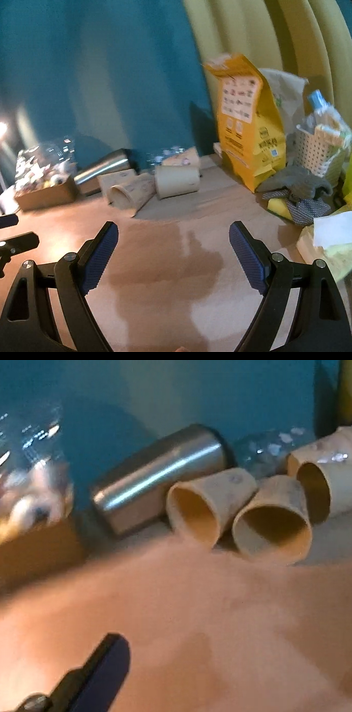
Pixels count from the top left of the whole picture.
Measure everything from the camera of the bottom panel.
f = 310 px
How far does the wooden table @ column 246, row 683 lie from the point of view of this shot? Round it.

Roughly 21 cm.

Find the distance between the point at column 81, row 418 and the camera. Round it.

That's 37 cm.

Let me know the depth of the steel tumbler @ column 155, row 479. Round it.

About 34 cm from the camera.

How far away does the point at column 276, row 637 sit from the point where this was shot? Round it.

Approximately 24 cm.

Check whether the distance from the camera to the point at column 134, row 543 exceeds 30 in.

Nope.

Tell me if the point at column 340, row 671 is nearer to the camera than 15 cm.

Nope.

